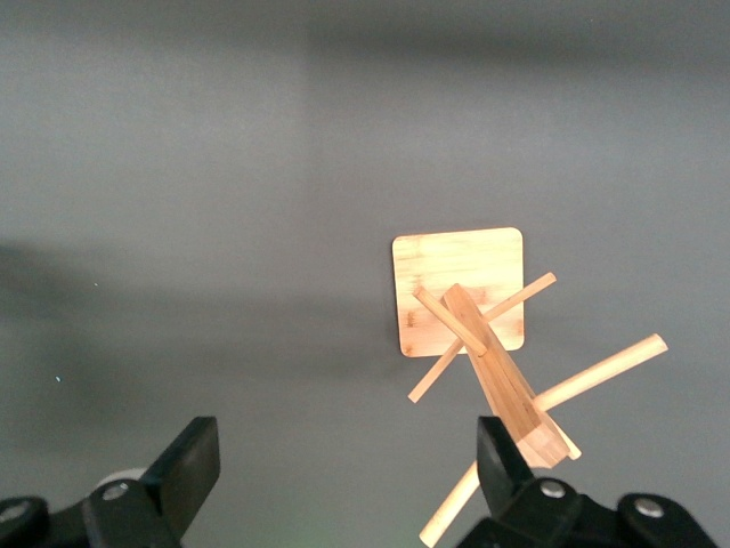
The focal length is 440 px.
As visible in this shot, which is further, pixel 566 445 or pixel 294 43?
pixel 294 43

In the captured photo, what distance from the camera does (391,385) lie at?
606mm

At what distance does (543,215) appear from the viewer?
551 millimetres

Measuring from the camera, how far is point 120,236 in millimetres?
579

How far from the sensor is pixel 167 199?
1.857ft

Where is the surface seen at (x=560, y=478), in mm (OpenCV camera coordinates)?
(274, 290, 625)

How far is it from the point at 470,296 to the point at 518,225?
0.107m

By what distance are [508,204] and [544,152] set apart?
0.247 ft

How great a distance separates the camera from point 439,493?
2.090 ft

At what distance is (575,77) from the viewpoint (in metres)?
0.517

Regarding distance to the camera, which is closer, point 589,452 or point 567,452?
point 567,452

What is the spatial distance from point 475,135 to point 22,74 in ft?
1.851

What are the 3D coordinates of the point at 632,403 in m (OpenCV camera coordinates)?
(0.360, 0.174, 0.597)

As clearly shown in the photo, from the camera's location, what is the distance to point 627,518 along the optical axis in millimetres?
93

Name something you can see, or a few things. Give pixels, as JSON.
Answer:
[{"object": "rack", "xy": [478, 330]}]

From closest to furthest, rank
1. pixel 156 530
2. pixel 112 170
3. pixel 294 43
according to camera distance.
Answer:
pixel 156 530, pixel 294 43, pixel 112 170

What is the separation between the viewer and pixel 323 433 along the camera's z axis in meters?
0.625

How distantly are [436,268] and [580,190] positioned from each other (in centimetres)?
20.2
